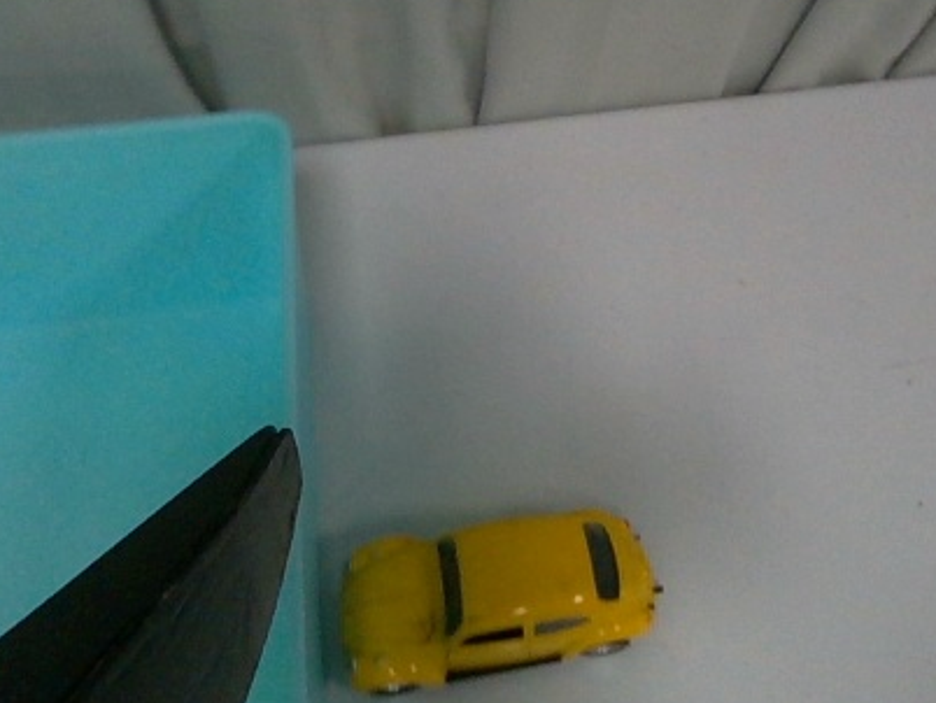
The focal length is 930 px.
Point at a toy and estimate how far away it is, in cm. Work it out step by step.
Pixel: (515, 592)
Edge pixels: (343, 624), (650, 567)
Span in pixels = √((650 - 343)² + (624 - 567)²) = 312 px
True span ≈ 10.2 cm
Depth = focal length · true span / span in pixels = 930 · 10.2 / 312 = 30.4 cm
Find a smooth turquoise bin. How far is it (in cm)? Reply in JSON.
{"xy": [66, 306], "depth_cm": 36.0}
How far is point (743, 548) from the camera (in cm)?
35.0
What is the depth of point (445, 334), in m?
0.392
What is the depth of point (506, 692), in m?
0.310
